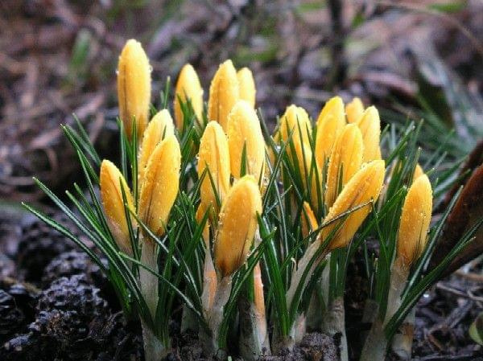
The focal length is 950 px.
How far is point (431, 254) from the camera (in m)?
0.39
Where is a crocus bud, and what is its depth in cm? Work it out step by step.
Pixel: (160, 185)
Opposite edges: (151, 230), (171, 134)
Apparent size = sqrt((171 - 151)**2 + (230 - 134)**2) = 98 px
Physical size ~ 3.4 cm
Depth = focal length * physical size / apparent size = 950 * 3.4 / 98 = 33.0 cm
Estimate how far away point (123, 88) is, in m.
0.41
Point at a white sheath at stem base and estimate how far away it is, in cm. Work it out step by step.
Pixel: (216, 319)
Opposite edges: (208, 354), (225, 276)
Apparent size = sqrt((225 - 208)**2 + (354 - 276)**2) = 80 px
Physical size ~ 2.9 cm
Depth = focal length * physical size / apparent size = 950 * 2.9 / 80 = 34.4 cm
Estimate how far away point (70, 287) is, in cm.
40.1
